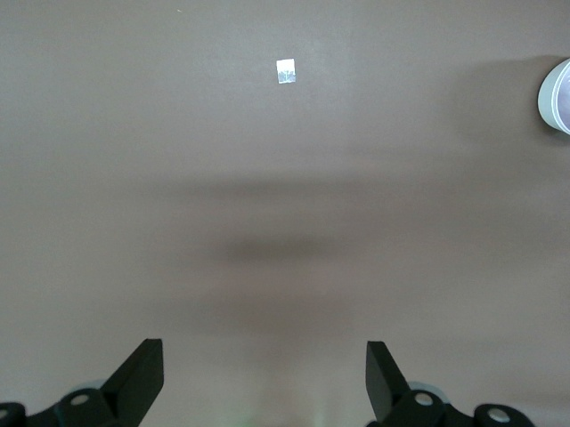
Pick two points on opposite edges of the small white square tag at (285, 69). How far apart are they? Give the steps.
Physical size: about 3.2 cm
Opposite edges: (284, 59), (287, 82)
Size in pixels = sqrt((287 - 284)^2 + (82 - 59)^2) = 23 px
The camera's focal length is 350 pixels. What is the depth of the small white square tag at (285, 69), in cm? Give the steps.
Distance from the camera = focal length * physical size / size in pixels = 350 * 3.2 / 23 = 48.7 cm
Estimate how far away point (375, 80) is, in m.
0.484
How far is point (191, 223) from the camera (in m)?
0.543
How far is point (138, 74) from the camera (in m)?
0.477
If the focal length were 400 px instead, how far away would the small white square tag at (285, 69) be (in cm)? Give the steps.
Distance from the camera = focal length * physical size / size in pixels = 400 * 3.2 / 23 = 55.7 cm
